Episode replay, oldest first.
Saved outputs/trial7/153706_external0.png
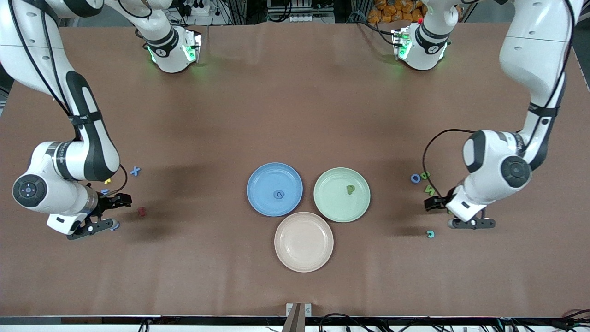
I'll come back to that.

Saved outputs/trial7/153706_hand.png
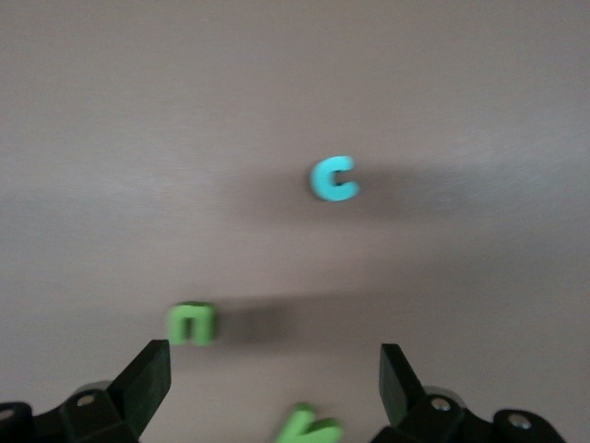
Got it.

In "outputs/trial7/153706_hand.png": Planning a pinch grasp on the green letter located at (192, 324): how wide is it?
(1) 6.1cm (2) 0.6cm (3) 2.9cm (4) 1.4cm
(3) 2.9cm
